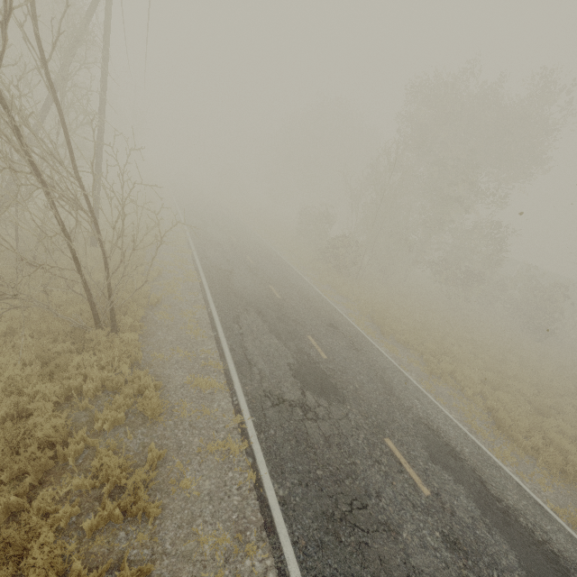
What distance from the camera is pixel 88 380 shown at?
266 inches

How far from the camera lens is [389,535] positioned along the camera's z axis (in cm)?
552

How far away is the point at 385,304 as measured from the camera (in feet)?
64.5

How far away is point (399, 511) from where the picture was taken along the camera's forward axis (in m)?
6.01

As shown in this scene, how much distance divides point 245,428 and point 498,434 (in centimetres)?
902

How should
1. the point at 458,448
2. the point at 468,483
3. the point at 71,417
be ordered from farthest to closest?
the point at 458,448, the point at 468,483, the point at 71,417

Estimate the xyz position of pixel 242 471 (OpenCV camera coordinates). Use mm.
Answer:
(-951, 3831, 6023)

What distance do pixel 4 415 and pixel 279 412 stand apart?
5696mm

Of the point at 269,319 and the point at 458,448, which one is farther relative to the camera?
the point at 269,319

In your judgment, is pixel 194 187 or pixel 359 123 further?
pixel 194 187

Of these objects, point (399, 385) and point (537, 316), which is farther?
point (537, 316)

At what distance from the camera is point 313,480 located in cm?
612

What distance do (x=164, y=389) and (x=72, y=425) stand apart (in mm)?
1973

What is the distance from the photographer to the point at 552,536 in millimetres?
6660

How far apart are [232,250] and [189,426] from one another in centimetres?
1504

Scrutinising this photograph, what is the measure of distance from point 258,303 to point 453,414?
8866 mm

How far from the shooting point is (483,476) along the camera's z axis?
7.73 meters

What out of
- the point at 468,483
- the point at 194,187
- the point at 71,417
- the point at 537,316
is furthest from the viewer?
the point at 194,187

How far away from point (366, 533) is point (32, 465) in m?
6.09

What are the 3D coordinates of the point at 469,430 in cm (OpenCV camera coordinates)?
(613, 482, 979)
